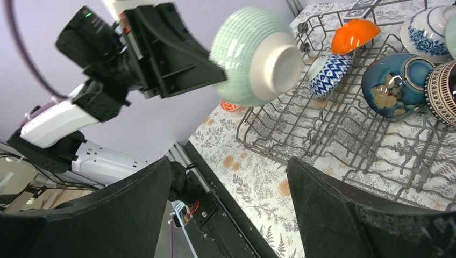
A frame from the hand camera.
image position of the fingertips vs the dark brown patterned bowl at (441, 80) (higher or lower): Lower.
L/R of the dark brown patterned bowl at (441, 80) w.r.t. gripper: Right.
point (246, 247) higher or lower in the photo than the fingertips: Lower.
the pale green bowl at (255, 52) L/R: Right.
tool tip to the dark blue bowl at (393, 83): 376mm.
